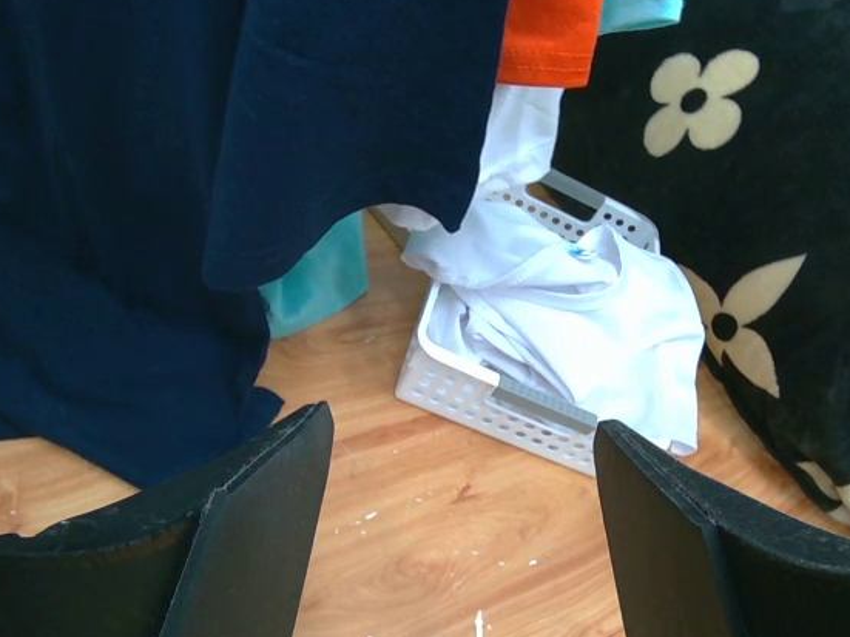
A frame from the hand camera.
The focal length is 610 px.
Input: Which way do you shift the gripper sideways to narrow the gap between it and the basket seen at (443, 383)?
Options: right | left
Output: left
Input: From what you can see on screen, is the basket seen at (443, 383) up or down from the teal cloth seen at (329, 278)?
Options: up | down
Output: down
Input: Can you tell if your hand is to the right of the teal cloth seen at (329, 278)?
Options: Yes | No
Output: Yes
